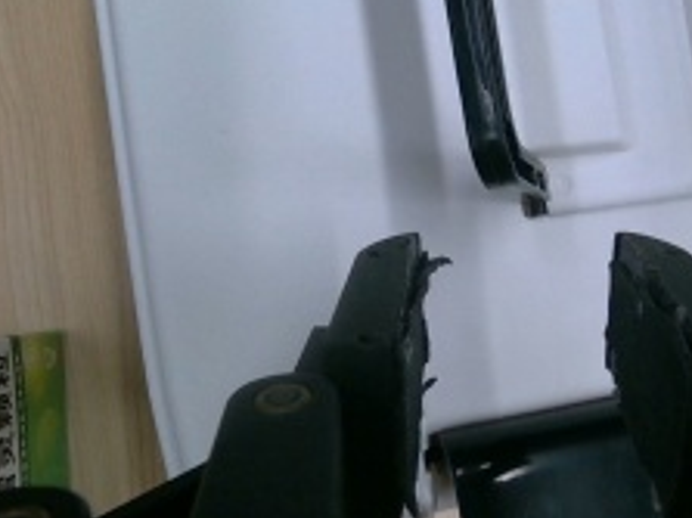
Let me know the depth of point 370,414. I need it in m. 0.075 meters.
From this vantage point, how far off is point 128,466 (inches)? 11.2 inches.
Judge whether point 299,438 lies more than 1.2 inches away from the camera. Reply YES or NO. YES.
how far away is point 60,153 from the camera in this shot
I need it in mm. 290 millimeters.
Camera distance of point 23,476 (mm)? 240 millimeters.
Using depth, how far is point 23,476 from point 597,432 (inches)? 7.6 inches.
